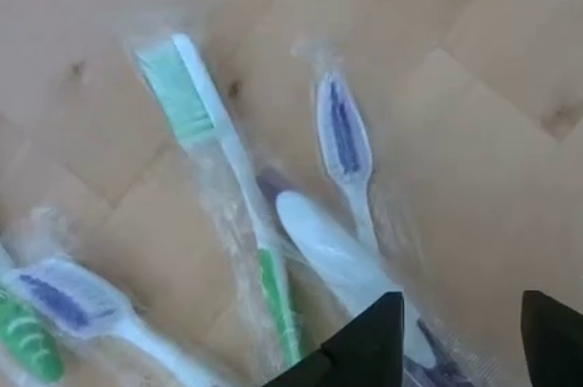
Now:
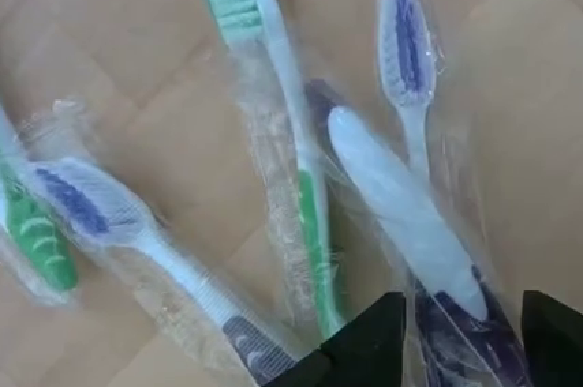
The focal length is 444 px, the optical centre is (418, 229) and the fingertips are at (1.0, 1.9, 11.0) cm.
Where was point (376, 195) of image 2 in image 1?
[327, 266]
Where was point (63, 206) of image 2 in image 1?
[46, 306]
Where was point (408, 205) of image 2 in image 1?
[358, 272]
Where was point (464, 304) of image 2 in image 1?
[412, 355]
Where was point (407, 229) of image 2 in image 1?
[358, 293]
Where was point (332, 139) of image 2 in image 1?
[283, 221]
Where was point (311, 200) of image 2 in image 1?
[272, 276]
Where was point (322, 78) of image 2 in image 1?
[271, 166]
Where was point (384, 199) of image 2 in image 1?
[335, 269]
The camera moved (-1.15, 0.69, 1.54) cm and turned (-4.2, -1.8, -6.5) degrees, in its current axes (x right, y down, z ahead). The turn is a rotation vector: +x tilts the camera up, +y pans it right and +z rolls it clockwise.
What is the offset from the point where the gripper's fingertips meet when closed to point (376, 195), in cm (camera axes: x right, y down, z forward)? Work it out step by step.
In image 1: (327, 266)
Lens distortion: small
Without the rotation = (327, 266) rotated by (4.2, 1.8, 6.5) degrees = (340, 224)
Parallax in x = 340 - 376 = -36 px
Pixels from centre = 340 - 418 = -78 px
Depth = (focal length * move right - pixels from centre * move ahead) / parallax = (444 * (-1.15) - (-78) * 1.54) / (-36) = (-510.6 - (-120.12)) / (-36) = -390.48 / (-36) = 10.8 cm
Right of the camera = (x - centre x) * depth / focal length = (376 - 418) * 10.8 / 444 = -1.0 cm
Down from the camera = (y - centre y) * depth / focal length = (195 - 229) * 10.8 / 444 = -0.8 cm
From the fingertips = (right, down, depth) - fingertips = (-1.0, -0.8, 10.8) - (1.0, 1.9, 11.0) = (-2.0, -2.7, -0.2) cm
If I closed now, would that point be between the fingertips? no
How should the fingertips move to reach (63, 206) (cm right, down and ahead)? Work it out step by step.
In image 1: (46, 306)
Lens distortion: small
Without the rotation = (46, 306) rotated by (4.2, 1.8, 6.5) degrees = (67, 231)
Parallax in y = 231 - 206 = 25 px
Pixels from centre = 231 - 229 = 2 px
Depth = (focal length * move down - pixels from centre * move ahead) / parallax = (444 * 0.69 - 2 * 1.54) / 25 = (306.36 - 3.08) / 25 = 303.28 / 25 = 12.1 cm
Right of the camera = (x - centre x) * depth / focal length = (63 - 418) * 12.1 / 444 = -9.7 cm
Down from the camera = (y - centre y) * depth / focal length = (206 - 229) * 12.1 / 444 = -0.6 cm
From the fingertips = (right, down, depth) - fingertips = (-9.7, -0.6, 12.1) - (1.0, 1.9, 11.0) = (-10.7, -2.5, 1.1) cm
If I closed now, would that point be between the fingertips? no
